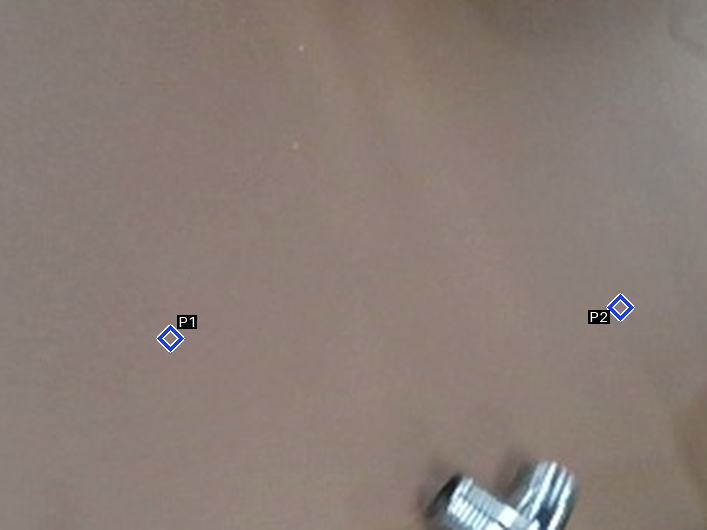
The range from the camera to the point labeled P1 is 0.299 m.
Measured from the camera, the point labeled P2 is 0.376 m away.
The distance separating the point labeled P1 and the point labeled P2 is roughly 0.172 m.
